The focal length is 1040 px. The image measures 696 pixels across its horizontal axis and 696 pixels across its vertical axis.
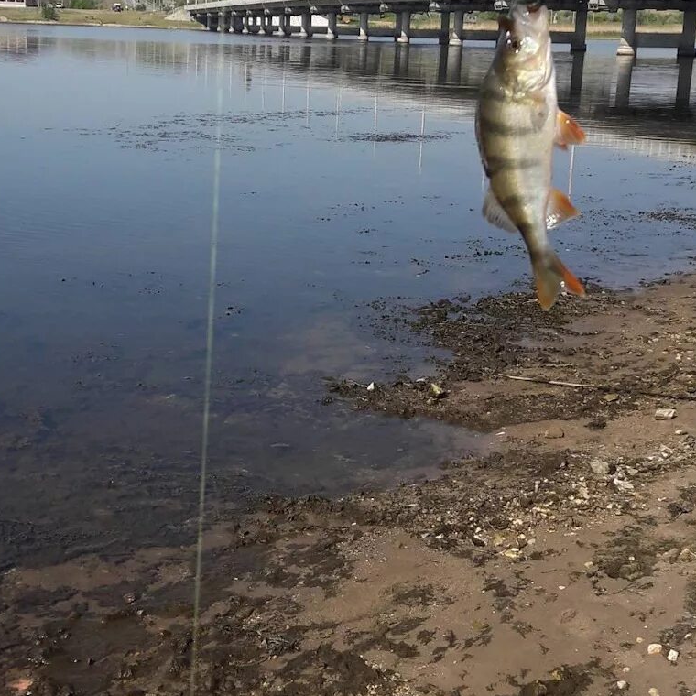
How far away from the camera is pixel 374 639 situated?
25.4 feet

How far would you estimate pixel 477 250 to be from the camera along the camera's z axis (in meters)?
21.3

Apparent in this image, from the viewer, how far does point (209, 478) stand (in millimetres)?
10762

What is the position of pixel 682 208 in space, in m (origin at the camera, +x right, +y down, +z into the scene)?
(8.61, -3.59, 26.62)

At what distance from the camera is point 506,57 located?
2.37m

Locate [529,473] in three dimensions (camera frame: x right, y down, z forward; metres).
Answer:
(1.84, 1.28, 10.56)

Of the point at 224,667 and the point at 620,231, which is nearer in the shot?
the point at 224,667

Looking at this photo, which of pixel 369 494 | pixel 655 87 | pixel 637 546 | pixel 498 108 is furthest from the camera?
pixel 655 87

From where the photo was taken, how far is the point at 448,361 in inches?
566

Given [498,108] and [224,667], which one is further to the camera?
[224,667]

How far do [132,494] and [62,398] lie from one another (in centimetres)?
286

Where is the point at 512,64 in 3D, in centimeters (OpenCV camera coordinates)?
(38, -66, 238)

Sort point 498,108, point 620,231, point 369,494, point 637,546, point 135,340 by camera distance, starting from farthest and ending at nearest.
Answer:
point 620,231 → point 135,340 → point 369,494 → point 637,546 → point 498,108

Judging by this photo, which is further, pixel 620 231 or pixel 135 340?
pixel 620 231

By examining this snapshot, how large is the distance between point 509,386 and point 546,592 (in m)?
5.43

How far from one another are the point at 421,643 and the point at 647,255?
1537cm

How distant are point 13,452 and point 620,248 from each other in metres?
14.6

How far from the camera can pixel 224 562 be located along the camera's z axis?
9.13 m

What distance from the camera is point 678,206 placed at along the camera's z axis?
26.9m

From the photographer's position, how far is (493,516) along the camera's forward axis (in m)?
9.57

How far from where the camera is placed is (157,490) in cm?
1043

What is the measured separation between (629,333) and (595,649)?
899cm

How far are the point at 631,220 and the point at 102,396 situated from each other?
1602 cm
